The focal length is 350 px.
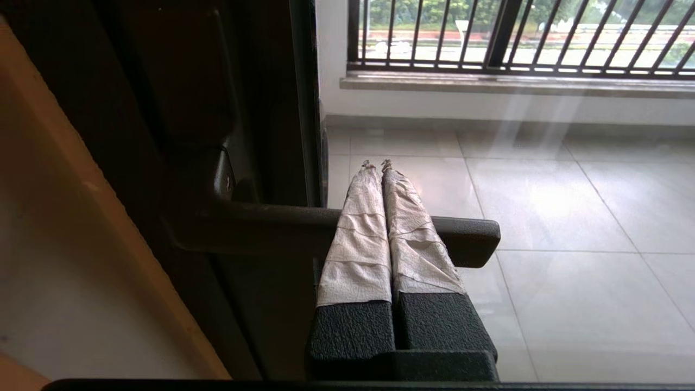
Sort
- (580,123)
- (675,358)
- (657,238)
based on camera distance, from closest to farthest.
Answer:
(675,358), (657,238), (580,123)

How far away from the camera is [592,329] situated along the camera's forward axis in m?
1.232

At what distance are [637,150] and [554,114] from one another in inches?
18.76

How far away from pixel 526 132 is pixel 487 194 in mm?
579

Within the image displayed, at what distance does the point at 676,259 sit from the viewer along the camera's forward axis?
4.747 feet

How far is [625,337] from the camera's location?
3.997 feet

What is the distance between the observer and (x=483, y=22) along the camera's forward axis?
172.6 cm

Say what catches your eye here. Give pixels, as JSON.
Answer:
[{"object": "dark latch handle", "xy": [326, 227]}]

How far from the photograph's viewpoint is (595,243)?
149.9 cm

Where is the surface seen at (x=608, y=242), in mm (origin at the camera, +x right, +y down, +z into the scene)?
(1130, 176, 1506)

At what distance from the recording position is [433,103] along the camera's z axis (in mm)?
1911

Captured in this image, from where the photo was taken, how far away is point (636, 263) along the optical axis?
1.435m

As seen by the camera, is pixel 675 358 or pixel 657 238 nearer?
pixel 675 358

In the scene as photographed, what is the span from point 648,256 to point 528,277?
563 mm

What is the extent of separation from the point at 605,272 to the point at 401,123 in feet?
3.937

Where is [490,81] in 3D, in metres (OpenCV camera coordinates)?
(0.750, -0.634, 1.842)

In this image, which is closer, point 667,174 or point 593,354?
point 593,354

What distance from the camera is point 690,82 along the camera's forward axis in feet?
6.078
